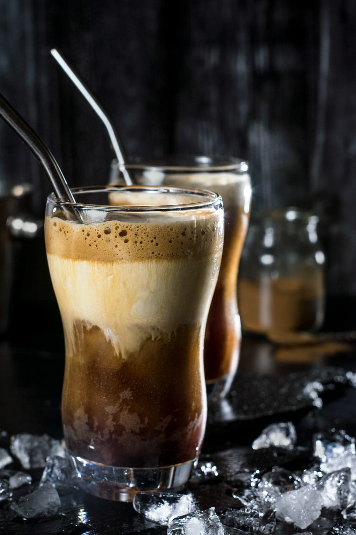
depth of the glass rim seen at (140,207) ... 475 mm
the glass jar seen at (281,275) camera depth ... 754 mm
far object the metal straw seen at (98,111) vs the second glass of iced coffee seen at (134,329) ... the metal straw
d(the metal straw seen at (98,111), the second glass of iced coffee seen at (134,329)) ... 155 mm
lens-to-ice cube seen at (162,505) distance ... 487 mm
camera range to point (88,161) ... 837 mm
farther one between point (17,228) and point (241,112) ... point (241,112)
